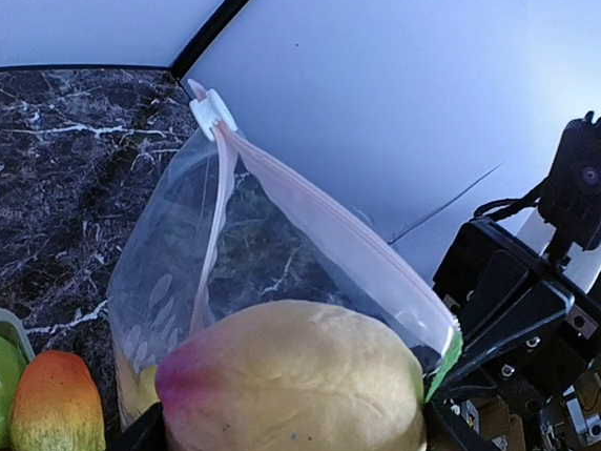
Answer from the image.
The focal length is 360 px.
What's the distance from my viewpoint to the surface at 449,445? About 7.0 centimetres.
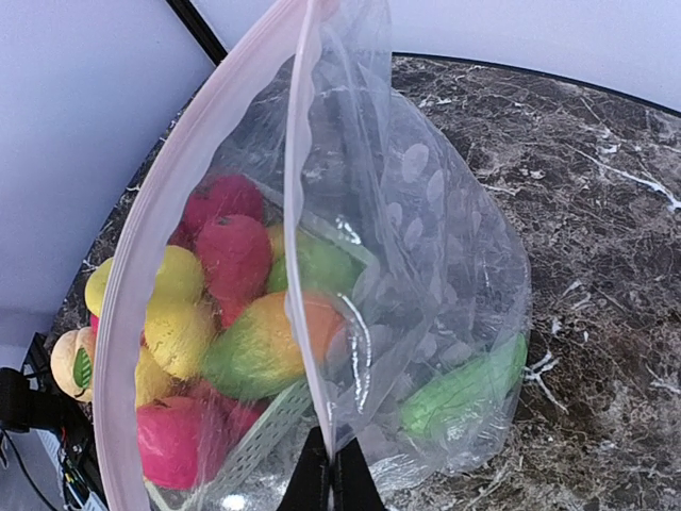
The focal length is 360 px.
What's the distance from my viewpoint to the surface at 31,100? About 43.7 centimetres.
